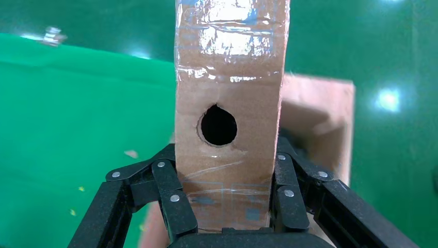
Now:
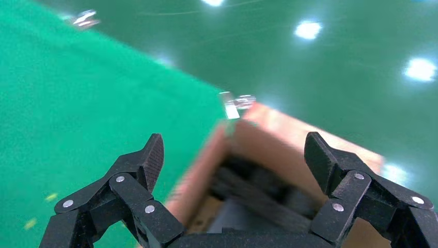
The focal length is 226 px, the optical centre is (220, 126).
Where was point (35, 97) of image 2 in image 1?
[37, 117]
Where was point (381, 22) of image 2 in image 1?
out of view
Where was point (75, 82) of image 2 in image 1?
[66, 94]
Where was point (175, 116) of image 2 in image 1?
[161, 99]
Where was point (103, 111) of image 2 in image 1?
[99, 112]
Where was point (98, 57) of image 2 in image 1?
[79, 67]
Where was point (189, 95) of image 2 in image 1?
[167, 77]
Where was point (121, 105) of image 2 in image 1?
[113, 103]
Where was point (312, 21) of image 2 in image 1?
out of view
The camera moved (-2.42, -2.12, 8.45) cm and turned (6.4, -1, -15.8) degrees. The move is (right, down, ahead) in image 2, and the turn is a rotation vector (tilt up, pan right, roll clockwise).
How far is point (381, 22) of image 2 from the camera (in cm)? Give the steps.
Match in image 1: out of view, so can't triangulate
Estimated depth ≈ 53.7 cm
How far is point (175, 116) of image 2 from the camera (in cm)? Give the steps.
Match in image 1: (161, 99)
Lens distortion: small
Corrected for the turn = (161, 99) rotated by (-6.4, 1, 15.8) degrees = (172, 110)
Parallax in y = 110 - 116 = -6 px, too small to triangulate
Estimated depth ≈ 50.1 cm
